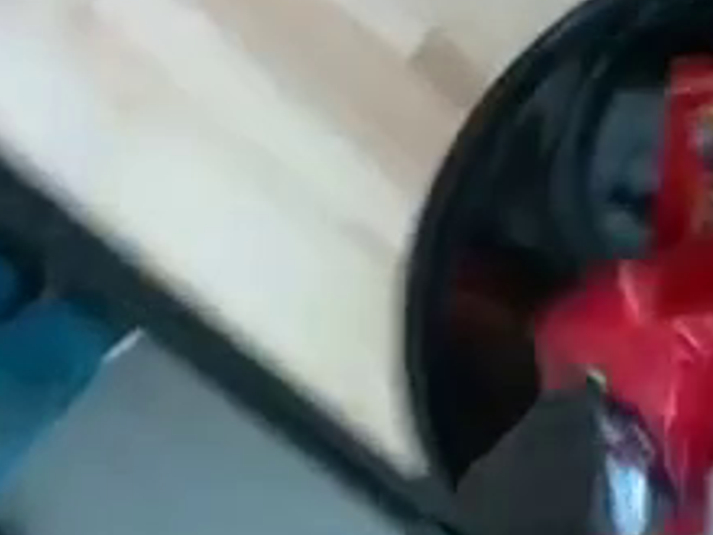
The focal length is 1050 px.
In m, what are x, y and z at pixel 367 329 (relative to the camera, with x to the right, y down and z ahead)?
(0.005, 0.018, 0.319)

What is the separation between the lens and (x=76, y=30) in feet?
1.007

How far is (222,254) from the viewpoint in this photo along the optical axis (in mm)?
322

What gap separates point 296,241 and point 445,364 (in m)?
0.133

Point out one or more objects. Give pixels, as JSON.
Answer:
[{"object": "crinkly red candy packet", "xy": [691, 390]}]

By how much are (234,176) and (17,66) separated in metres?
0.066

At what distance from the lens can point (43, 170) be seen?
32.7cm

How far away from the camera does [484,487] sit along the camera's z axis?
80 millimetres

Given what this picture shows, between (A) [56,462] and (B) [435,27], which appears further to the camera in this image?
(A) [56,462]

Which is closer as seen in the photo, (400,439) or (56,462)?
(400,439)

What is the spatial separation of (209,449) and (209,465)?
0.084 ft

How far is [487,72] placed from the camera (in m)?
0.279

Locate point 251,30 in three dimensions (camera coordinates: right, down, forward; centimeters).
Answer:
(-2.6, -6.3, 29.3)

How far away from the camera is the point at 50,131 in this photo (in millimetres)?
321

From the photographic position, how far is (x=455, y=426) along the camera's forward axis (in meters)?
0.191

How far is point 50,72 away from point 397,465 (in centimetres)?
15.1

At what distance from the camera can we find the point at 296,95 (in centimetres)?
29.6

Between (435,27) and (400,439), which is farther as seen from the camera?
(400,439)
